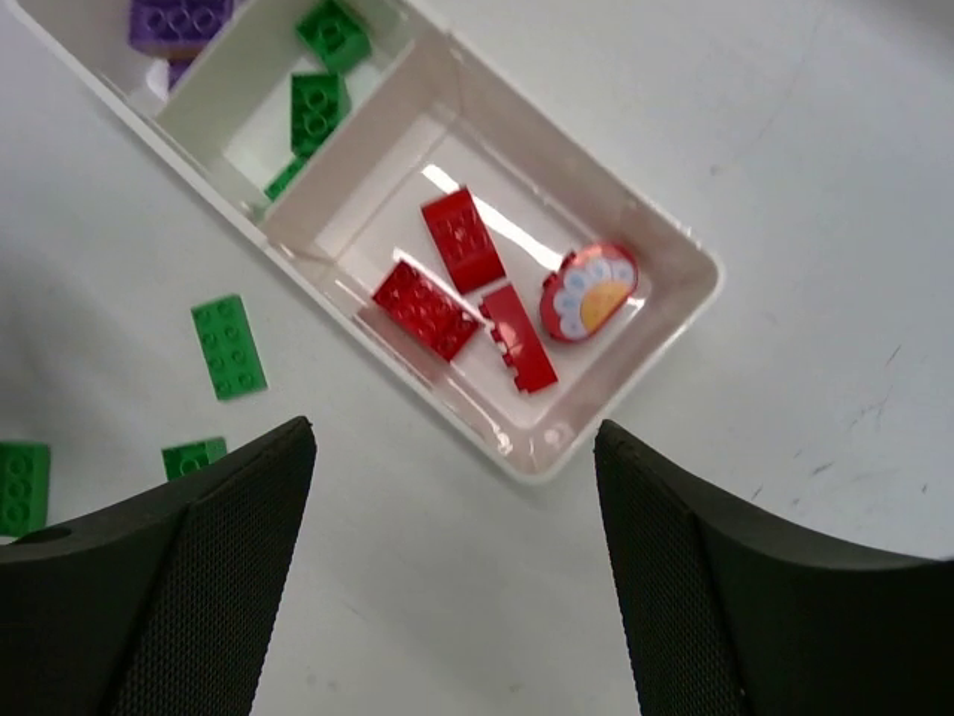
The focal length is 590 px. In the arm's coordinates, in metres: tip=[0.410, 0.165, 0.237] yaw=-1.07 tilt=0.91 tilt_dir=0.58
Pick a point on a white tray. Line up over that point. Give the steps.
White tray: at (438, 123)
Where the gripper would land: (499, 401)
Gap right in the image ~ -0.040 m
Gap up in the image ~ 0.176 m
Image right, in the arm's axes = (cos(yaw), sin(yaw)) = (cos(-1.07), sin(-1.07)) = (0.480, -0.877)
Image up, in the arm's axes = (-sin(yaw), cos(yaw)) = (0.877, 0.480)
Move = gap right * image right + gap up * image up = -0.040 * (0.480, -0.877) + 0.176 * (0.877, 0.480) = (0.135, 0.120) m
Target = tip + move = (0.410, 0.165) + (0.135, 0.120) = (0.545, 0.285) m
Length of the move = sqrt(0.135**2 + 0.120**2) = 0.181 m
Lined up to begin with (within 0.02 m)? 0.181 >= 0.02, so no
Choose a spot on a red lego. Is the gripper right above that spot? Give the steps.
Red lego: at (462, 237)
Where the gripper would land: (499, 401)
Gap right in the image ~ -0.023 m
Gap up in the image ~ 0.098 m
Image right, in the arm's axes = (cos(yaw), sin(yaw)) = (cos(-1.07), sin(-1.07)) = (0.480, -0.877)
Image up, in the arm's axes = (-sin(yaw), cos(yaw)) = (0.877, 0.480)
Move = gap right * image right + gap up * image up = -0.023 * (0.480, -0.877) + 0.098 * (0.877, 0.480) = (0.075, 0.067) m
Target = tip + move = (0.410, 0.165) + (0.075, 0.067) = (0.485, 0.232) m
Length of the move = sqrt(0.075**2 + 0.067**2) = 0.101 m
Lined up (within 0.02 m)? 0.101 >= 0.02, so no
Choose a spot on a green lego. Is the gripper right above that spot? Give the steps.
Green lego: at (236, 373)
Where the gripper would land: (499, 401)
Gap right in the image ~ -0.172 m
Gap up in the image ~ 0.015 m
Image right, in the arm's axes = (cos(yaw), sin(yaw)) = (cos(-1.07), sin(-1.07)) = (0.480, -0.877)
Image up, in the arm's axes = (-sin(yaw), cos(yaw)) = (0.877, 0.480)
Move = gap right * image right + gap up * image up = -0.172 * (0.480, -0.877) + 0.015 * (0.877, 0.480) = (-0.069, 0.158) m
Target = tip + move = (0.410, 0.165) + (-0.069, 0.158) = (0.341, 0.323) m
Length of the move = sqrt((-0.069)**2 + 0.158**2) = 0.172 m
Lined up (within 0.02 m)? 0.172 >= 0.02, so no
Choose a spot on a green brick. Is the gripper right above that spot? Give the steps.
Green brick: at (333, 29)
Where the gripper would land: (499, 401)
Gap right in the image ~ -0.103 m
Gap up in the image ~ 0.228 m
Image right, in the arm's axes = (cos(yaw), sin(yaw)) = (cos(-1.07), sin(-1.07)) = (0.480, -0.877)
Image up, in the arm's axes = (-sin(yaw), cos(yaw)) = (0.877, 0.480)
Move = gap right * image right + gap up * image up = -0.103 * (0.480, -0.877) + 0.228 * (0.877, 0.480) = (0.151, 0.200) m
Target = tip + move = (0.410, 0.165) + (0.151, 0.200) = (0.561, 0.365) m
Length of the move = sqrt(0.151**2 + 0.200**2) = 0.251 m
Lined up (within 0.02 m)? 0.251 >= 0.02, so no
